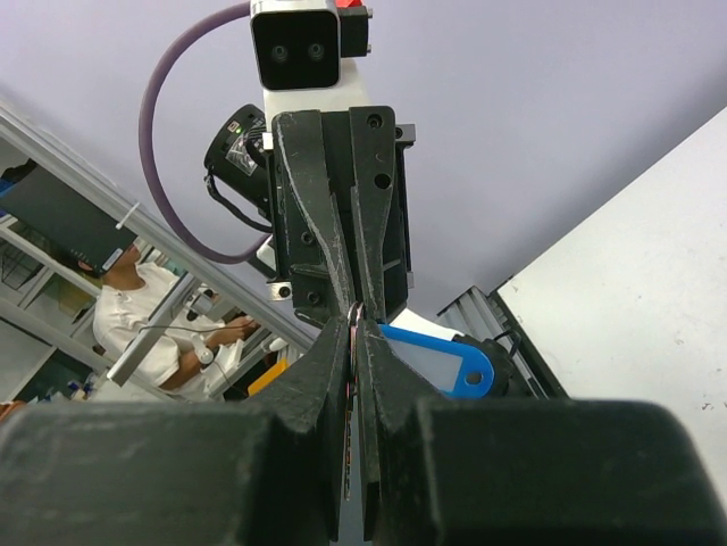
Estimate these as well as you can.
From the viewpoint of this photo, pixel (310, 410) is 7.5 cm away.
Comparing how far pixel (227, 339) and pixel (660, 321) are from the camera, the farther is pixel (227, 339).
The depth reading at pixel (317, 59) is 22.6 cm.
